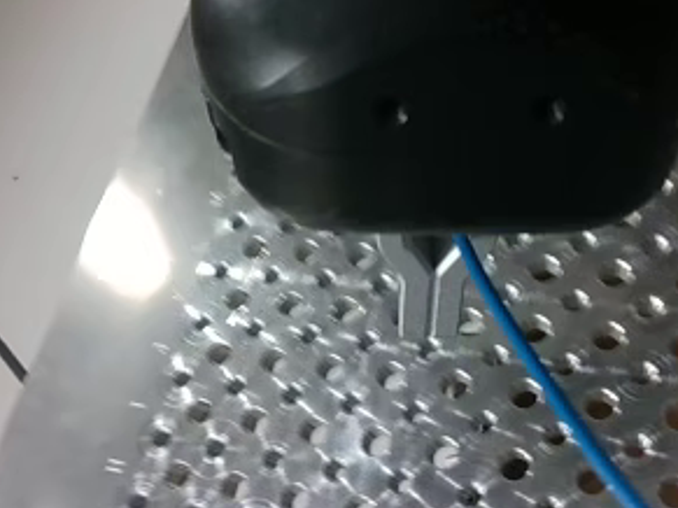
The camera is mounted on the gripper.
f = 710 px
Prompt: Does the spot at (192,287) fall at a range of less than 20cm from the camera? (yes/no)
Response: No.

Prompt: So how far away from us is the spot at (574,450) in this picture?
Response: Roughly 18.5cm.

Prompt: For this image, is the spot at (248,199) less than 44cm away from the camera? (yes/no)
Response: Yes.

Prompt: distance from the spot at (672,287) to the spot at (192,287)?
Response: Roughly 15.5cm.

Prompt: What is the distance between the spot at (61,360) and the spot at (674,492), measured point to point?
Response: Roughly 19.9cm.

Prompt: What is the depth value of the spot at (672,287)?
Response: Roughly 19.7cm.

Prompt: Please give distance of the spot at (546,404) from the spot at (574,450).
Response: Roughly 1.4cm.

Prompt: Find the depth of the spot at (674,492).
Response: Roughly 17.2cm.

